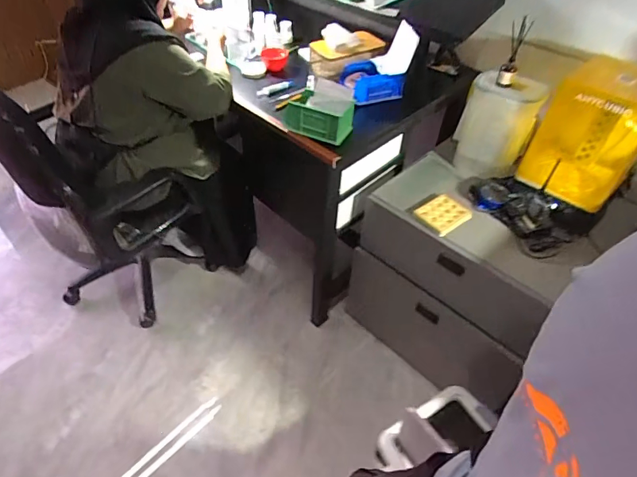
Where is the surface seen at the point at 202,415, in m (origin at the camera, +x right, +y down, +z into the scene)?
(-0.395, 0.594, 1.407)

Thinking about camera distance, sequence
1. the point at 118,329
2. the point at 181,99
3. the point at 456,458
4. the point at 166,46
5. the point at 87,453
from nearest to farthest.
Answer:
the point at 456,458, the point at 166,46, the point at 181,99, the point at 87,453, the point at 118,329

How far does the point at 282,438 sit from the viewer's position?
135.6 cm

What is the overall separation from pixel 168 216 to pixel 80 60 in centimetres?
50.2

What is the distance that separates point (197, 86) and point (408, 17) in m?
0.595

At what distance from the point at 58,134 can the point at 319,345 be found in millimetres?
1113

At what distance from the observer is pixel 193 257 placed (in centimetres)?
171.2

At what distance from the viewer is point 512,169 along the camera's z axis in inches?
52.65

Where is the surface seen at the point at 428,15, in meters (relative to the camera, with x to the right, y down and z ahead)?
(0.290, -0.598, 1.152)

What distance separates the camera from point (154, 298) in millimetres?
1613

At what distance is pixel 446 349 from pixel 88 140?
1.163 meters

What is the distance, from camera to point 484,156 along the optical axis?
1307 mm

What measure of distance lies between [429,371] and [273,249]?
2.714ft

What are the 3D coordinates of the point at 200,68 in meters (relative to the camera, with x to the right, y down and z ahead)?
(-0.315, -0.449, 1.085)

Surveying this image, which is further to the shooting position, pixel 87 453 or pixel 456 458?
pixel 87 453

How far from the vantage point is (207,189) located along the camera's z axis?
136.5 centimetres

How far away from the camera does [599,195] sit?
1.121 m

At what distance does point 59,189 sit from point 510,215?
1.171m

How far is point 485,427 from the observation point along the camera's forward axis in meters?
1.060

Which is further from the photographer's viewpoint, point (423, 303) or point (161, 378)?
point (161, 378)

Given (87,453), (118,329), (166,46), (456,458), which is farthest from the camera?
(118,329)

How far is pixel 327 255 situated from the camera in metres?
1.632
